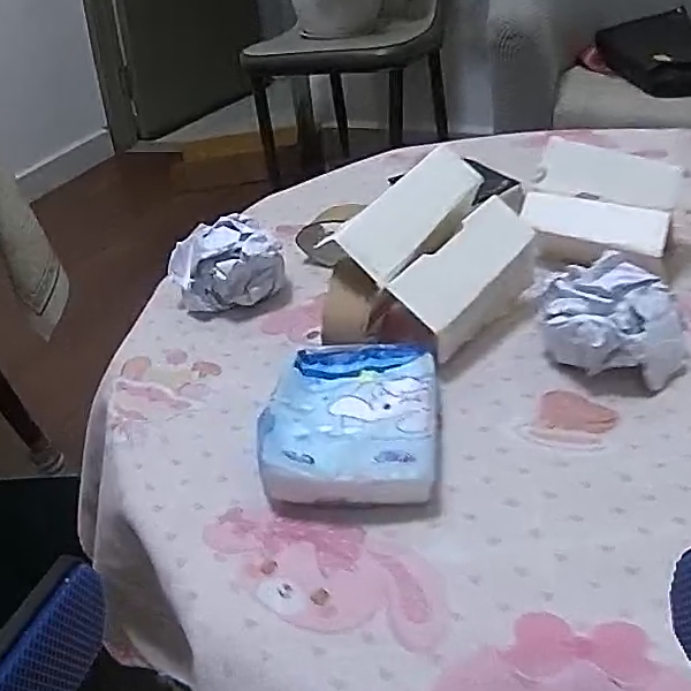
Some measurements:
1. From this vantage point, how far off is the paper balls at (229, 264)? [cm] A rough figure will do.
Estimated at 32 centimeters.
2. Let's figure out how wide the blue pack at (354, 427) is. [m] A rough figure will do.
About 0.06 meters across.
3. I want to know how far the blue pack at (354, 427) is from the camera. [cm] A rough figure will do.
24 centimeters, roughly.
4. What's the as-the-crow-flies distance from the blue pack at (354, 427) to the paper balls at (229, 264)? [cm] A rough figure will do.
About 13 centimeters, straight-line.
